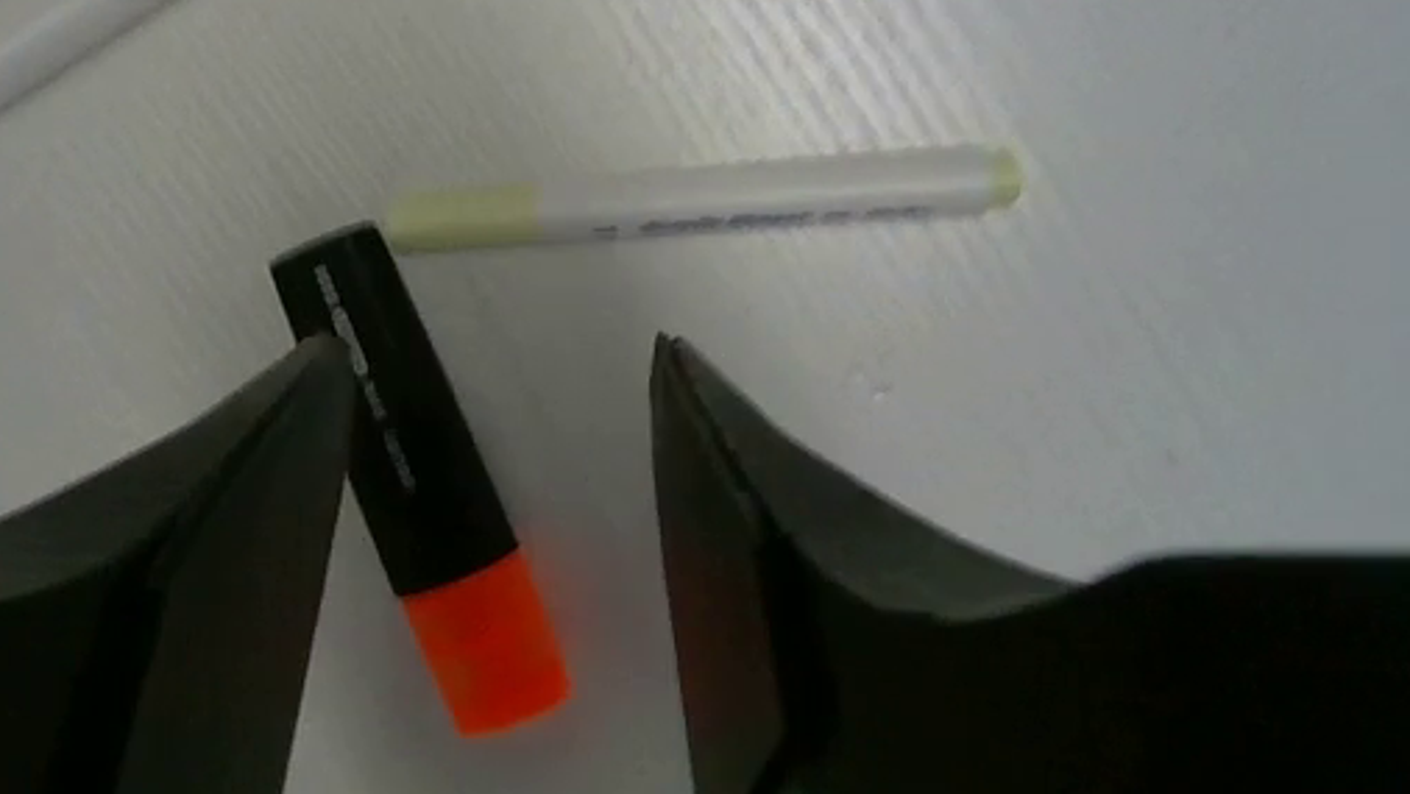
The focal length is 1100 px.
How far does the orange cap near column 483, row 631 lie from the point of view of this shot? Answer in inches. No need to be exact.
8 inches.
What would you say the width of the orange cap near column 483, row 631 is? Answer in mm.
26 millimeters.
